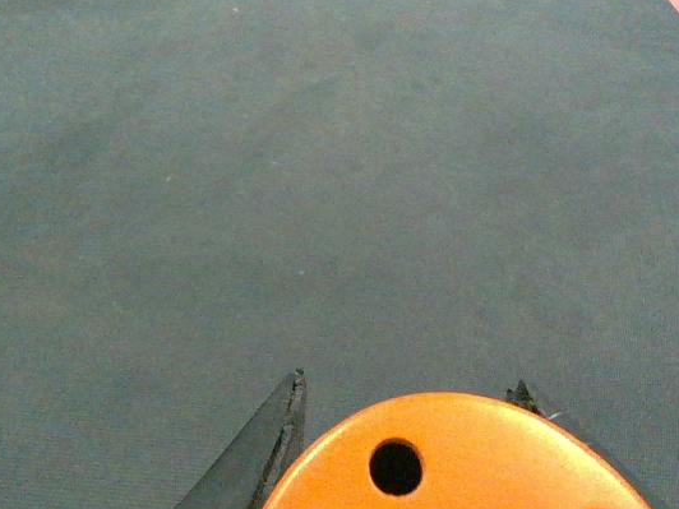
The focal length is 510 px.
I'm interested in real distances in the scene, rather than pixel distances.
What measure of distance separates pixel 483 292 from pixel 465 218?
84 millimetres

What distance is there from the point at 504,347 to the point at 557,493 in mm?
300

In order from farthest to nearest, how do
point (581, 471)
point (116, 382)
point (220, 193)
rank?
1. point (220, 193)
2. point (116, 382)
3. point (581, 471)

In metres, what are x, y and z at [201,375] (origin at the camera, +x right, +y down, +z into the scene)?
(-0.093, 0.081, 0.337)

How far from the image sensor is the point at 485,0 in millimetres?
772

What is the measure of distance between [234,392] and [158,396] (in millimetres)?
49

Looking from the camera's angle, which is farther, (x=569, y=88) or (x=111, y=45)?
(x=111, y=45)

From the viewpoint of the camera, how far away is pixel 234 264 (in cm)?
40.6

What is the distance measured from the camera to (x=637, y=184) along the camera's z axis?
1.529ft

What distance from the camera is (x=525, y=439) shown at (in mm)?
65

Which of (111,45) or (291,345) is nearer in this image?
(291,345)

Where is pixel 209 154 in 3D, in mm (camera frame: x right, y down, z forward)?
(-131, -101, 513)

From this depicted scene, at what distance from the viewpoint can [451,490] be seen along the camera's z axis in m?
0.061

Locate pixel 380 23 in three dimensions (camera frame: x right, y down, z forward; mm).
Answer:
(59, -332, 727)

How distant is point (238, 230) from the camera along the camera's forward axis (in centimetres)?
43.4

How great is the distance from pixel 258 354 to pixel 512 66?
49.5cm

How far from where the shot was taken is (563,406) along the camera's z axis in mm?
312

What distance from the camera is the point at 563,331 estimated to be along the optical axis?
1.160 feet

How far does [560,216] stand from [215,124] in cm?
36.4

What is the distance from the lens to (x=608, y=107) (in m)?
0.560

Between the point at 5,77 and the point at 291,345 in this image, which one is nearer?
the point at 291,345

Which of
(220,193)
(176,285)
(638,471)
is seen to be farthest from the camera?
(220,193)

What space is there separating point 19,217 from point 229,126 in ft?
0.721
